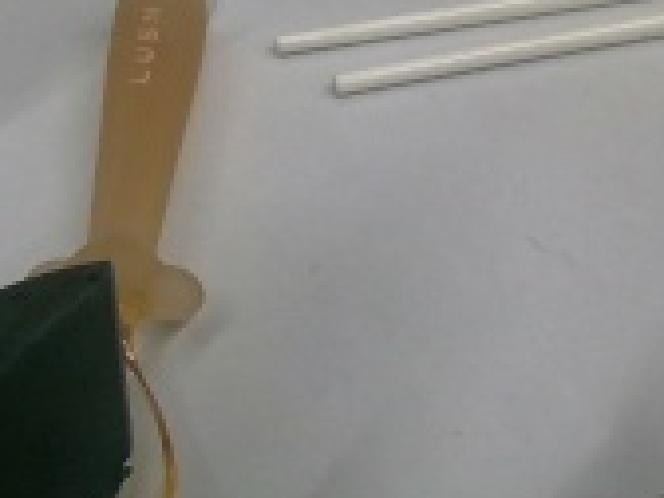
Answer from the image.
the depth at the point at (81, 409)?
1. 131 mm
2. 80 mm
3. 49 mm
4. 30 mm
2. 80 mm

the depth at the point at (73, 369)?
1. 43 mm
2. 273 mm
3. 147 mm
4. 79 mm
4. 79 mm

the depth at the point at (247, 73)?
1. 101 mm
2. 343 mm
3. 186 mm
3. 186 mm

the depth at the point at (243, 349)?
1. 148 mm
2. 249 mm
1. 148 mm

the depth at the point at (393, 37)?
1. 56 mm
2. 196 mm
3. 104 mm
2. 196 mm

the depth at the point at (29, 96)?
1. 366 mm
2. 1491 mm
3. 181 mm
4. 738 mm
3. 181 mm

